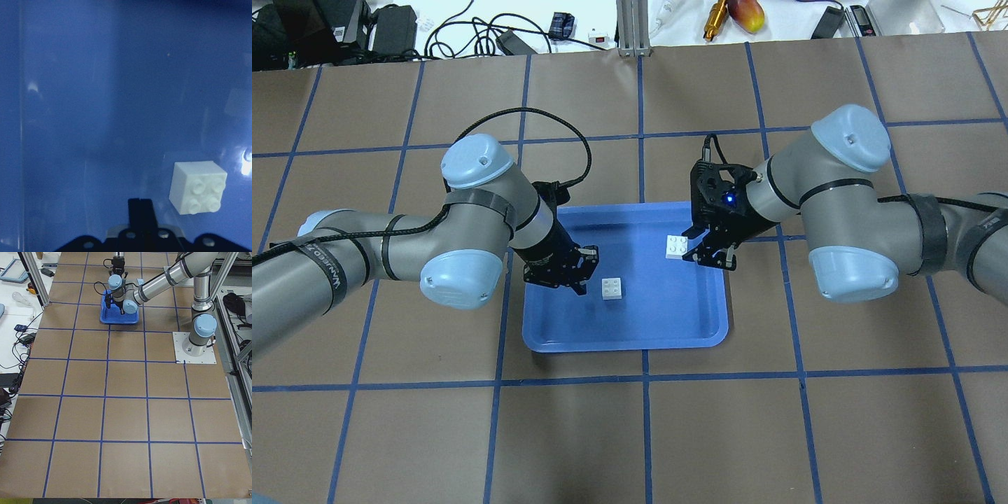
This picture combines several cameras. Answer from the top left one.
Prompt: Give me the width of the resting block at 198,186, please.
Response: It measures about 1.5 inches.

Prompt: How far is the resting block at 198,186 from where the picture was taken?
Response: I'd estimate 6.6 inches.

